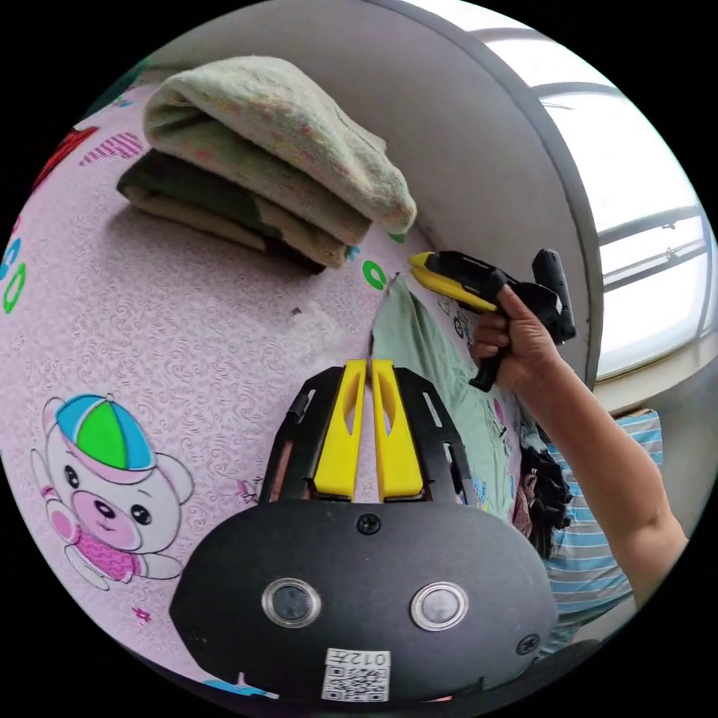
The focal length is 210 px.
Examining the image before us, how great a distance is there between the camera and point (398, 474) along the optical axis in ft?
0.215

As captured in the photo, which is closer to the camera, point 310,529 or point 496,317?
point 310,529

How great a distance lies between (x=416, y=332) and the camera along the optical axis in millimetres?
301

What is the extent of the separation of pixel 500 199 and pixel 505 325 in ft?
1.347

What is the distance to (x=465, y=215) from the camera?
398 millimetres

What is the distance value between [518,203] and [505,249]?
134 mm

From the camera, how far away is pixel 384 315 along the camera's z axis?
0.857 ft

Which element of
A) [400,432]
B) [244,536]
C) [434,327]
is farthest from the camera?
[434,327]

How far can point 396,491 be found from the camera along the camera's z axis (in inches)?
2.40

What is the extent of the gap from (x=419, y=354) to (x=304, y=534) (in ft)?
0.904

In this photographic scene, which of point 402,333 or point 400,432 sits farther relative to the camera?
point 402,333

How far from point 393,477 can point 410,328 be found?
10.13 inches

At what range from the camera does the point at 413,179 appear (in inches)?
14.24

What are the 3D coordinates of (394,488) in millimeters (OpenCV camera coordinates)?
(11, 40, 62)

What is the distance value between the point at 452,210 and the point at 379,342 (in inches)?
17.09

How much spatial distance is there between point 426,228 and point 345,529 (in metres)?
0.601

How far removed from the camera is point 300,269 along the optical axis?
194mm

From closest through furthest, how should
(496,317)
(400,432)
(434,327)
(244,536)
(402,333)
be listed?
(244,536) < (400,432) < (496,317) < (402,333) < (434,327)

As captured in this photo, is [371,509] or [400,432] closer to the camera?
[371,509]

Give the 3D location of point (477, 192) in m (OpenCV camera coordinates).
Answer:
(0.267, -0.393, 0.338)

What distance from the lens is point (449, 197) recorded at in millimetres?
376

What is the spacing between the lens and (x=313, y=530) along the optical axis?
0.146ft

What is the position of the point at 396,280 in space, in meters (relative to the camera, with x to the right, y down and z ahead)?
(0.055, -0.130, 0.308)
